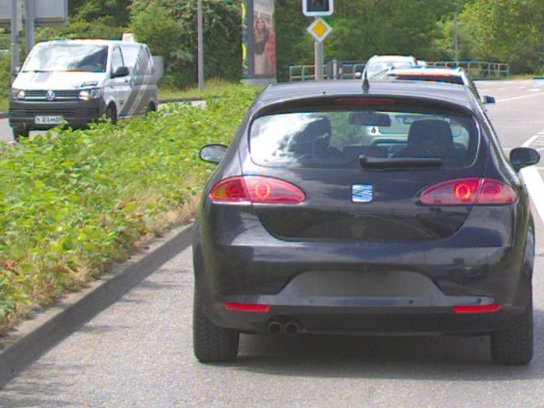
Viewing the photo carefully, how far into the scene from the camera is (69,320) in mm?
15200

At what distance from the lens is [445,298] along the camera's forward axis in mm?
13205

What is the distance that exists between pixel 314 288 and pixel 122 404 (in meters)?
1.11

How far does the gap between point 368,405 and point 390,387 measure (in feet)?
2.19

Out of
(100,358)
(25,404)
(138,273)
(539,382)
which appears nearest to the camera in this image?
(25,404)

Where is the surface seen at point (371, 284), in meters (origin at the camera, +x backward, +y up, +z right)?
(-13.21, -0.38, 0.47)

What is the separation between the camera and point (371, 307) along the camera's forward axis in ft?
43.0

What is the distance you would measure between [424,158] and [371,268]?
0.95 m

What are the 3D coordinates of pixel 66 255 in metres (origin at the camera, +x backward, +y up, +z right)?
(-15.85, -0.29, -1.16)

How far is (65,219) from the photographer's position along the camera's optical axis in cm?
1785

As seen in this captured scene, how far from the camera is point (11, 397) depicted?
1283 centimetres

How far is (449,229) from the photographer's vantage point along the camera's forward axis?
13.2m

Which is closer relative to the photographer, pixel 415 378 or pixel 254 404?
pixel 254 404

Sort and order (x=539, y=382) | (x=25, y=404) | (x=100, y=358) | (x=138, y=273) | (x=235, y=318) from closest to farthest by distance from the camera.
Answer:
1. (x=25, y=404)
2. (x=539, y=382)
3. (x=100, y=358)
4. (x=235, y=318)
5. (x=138, y=273)

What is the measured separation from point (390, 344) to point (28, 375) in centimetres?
174

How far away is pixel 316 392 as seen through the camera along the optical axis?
1306 centimetres

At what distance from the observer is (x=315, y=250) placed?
43.0 feet

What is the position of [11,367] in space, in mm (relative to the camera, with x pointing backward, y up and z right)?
(-12941, -749, -1198)

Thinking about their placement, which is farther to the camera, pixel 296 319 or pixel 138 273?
pixel 138 273

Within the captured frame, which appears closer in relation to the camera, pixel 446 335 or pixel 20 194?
pixel 446 335

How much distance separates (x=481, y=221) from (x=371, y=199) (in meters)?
0.54

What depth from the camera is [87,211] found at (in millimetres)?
17895

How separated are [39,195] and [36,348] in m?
5.11
